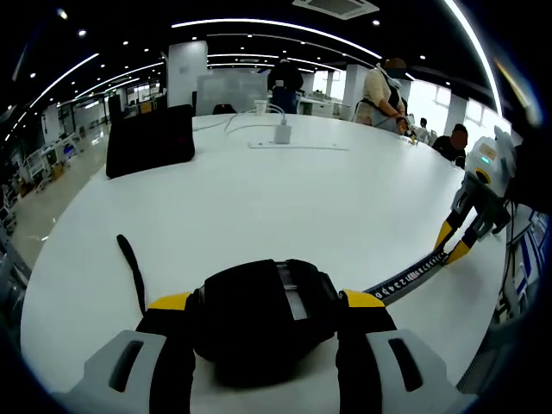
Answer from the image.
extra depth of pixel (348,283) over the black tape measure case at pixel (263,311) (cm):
10.4
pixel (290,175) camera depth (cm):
34.4
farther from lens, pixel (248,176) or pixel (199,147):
pixel (199,147)
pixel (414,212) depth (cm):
28.0
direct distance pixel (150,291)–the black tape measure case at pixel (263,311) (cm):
14.6
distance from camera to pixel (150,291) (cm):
14.0
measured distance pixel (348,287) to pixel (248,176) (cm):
24.9
